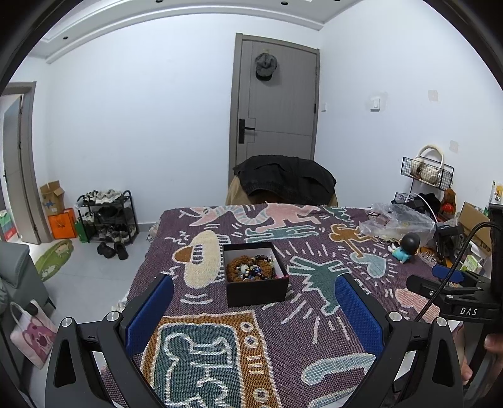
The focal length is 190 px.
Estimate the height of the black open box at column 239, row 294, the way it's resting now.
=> 5.4 centimetres.
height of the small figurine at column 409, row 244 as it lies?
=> 8.2 centimetres.
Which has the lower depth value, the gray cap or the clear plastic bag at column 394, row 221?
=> The clear plastic bag.
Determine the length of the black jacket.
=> 48.3 centimetres.
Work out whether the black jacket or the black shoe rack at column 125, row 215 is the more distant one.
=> The black shoe rack.
